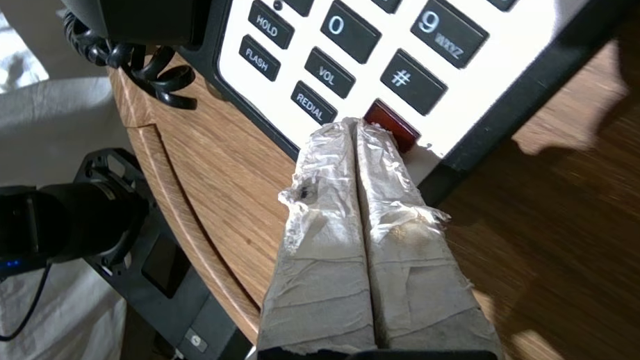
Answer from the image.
**Question:** I'm trying to figure out if the spot at pixel (422, 78) or the spot at pixel (167, 122) is closer to the camera. Which?
**Answer:** spot at pixel (422, 78)

**Question:** Farther one, the spot at pixel (524, 344) or the spot at pixel (153, 141)?
**Answer:** spot at pixel (153, 141)

